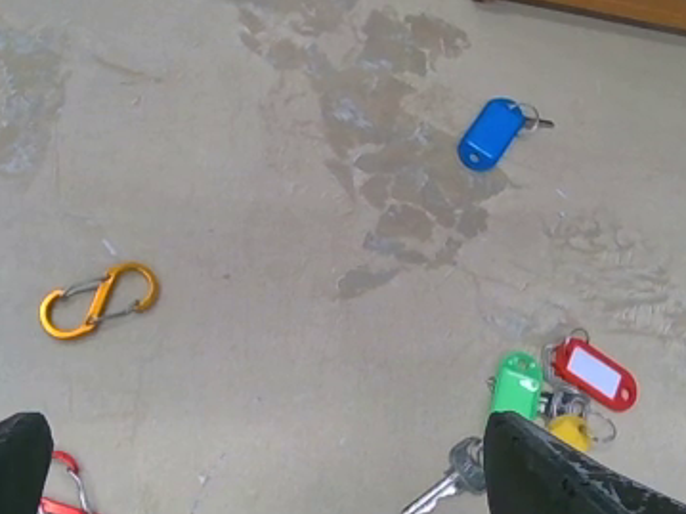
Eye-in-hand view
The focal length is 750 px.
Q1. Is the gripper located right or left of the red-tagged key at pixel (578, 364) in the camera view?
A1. left

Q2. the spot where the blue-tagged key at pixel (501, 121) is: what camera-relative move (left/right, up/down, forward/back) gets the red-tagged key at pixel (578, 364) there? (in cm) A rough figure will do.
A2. left 3, up 13, forward 3

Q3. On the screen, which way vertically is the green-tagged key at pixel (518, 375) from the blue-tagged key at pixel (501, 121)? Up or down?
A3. down

